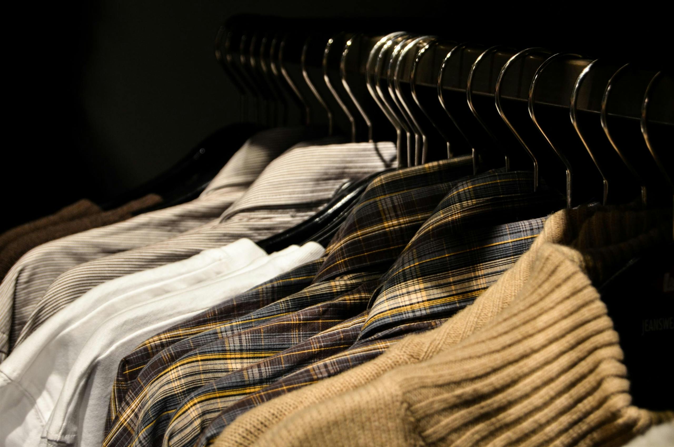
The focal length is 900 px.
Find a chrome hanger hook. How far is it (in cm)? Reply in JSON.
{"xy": [540, 130], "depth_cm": 69.0}
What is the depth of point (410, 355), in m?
0.578
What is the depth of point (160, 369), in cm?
68.9
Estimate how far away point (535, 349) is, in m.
0.557
